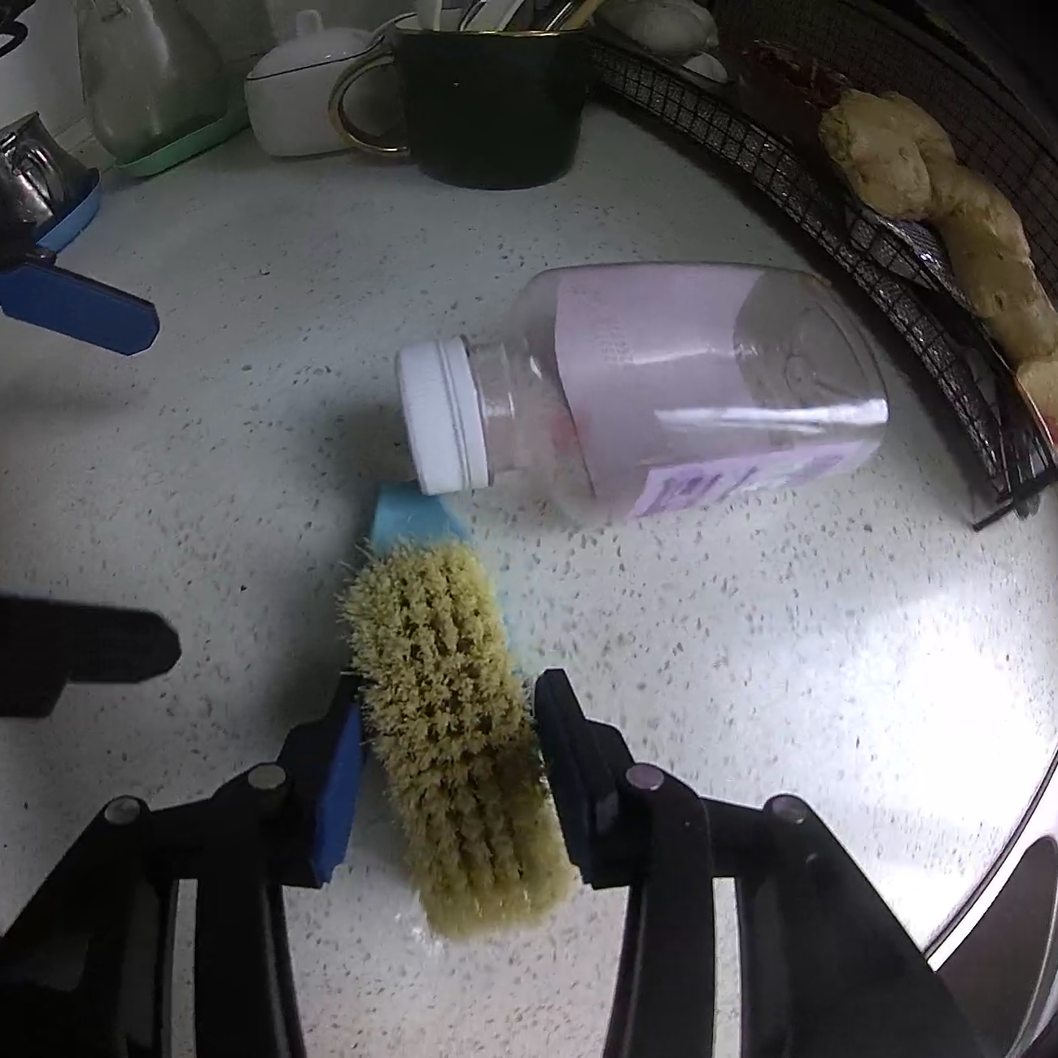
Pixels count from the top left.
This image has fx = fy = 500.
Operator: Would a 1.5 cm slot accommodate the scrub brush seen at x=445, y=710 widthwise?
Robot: no
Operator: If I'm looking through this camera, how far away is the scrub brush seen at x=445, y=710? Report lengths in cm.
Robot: 10.7 cm
